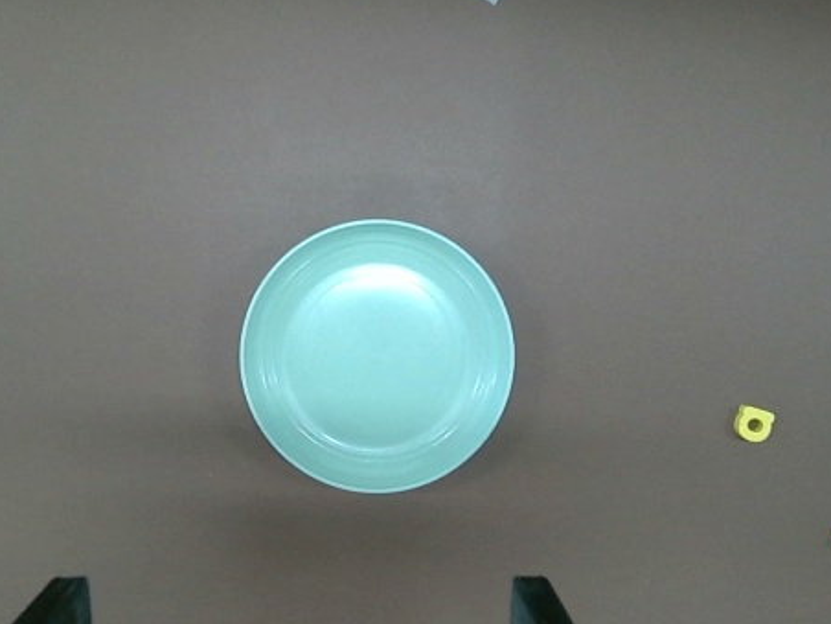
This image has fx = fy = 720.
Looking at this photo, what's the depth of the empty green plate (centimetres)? ~53.4 cm
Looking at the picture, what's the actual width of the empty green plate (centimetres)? ~19.9 cm
